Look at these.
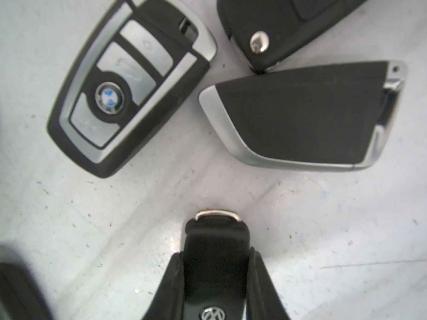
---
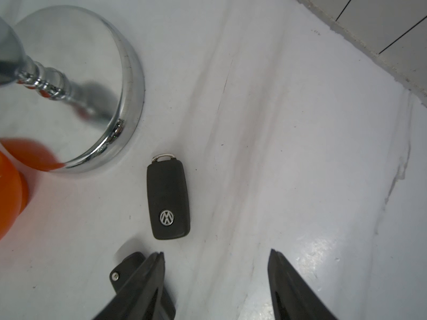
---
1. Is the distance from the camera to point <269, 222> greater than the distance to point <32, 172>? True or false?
False
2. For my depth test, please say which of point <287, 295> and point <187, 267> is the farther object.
point <187, 267>
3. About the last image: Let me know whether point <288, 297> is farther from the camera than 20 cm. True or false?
False
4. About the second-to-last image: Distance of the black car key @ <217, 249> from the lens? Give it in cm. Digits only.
8.4
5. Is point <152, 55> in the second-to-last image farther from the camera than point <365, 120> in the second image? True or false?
False
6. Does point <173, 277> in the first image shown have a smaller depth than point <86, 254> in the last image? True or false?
True
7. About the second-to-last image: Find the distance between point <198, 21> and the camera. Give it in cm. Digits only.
7.0
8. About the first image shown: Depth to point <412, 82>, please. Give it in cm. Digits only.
7.7
